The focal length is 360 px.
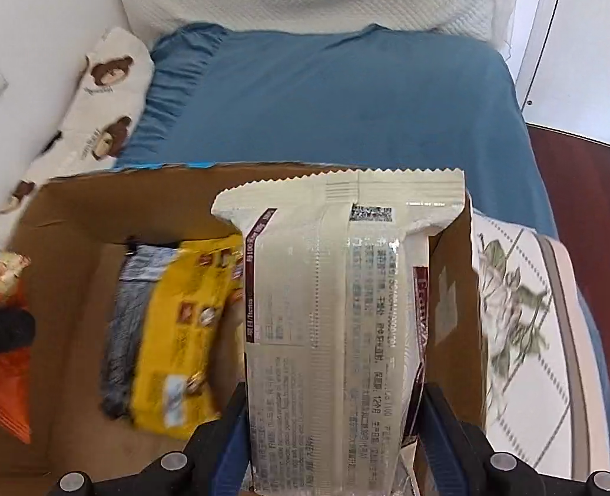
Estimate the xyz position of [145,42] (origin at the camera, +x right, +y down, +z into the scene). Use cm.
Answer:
(-69.6, -90.0, 128.7)

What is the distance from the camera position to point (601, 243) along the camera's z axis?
108.2 cm

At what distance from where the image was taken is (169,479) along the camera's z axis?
0.064m

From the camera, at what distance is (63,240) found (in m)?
0.277

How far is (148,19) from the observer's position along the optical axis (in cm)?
120.2

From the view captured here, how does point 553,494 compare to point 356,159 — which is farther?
point 356,159

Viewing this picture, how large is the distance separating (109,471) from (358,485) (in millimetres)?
252

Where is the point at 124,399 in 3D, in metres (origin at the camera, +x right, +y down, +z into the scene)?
(-0.138, 0.107, 0.232)

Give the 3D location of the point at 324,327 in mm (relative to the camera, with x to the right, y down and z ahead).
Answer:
(5, 21, 94)

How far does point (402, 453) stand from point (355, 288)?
0.051 metres

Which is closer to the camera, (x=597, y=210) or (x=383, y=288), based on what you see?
(x=383, y=288)

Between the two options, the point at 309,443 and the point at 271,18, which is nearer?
the point at 309,443

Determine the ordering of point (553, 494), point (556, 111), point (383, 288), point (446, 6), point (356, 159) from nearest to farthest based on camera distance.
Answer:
point (553, 494), point (383, 288), point (356, 159), point (446, 6), point (556, 111)

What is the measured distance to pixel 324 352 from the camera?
0.309 feet

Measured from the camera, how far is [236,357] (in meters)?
0.248

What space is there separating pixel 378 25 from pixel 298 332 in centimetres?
134.8

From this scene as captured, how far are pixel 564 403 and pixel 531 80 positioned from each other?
1.538m

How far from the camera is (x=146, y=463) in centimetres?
23.3

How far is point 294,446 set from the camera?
9.4 centimetres

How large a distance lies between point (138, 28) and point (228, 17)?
0.419m

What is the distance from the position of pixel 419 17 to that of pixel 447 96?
0.439m

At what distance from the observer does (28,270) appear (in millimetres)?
239

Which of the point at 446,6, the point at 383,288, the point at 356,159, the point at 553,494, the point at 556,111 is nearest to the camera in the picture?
the point at 553,494
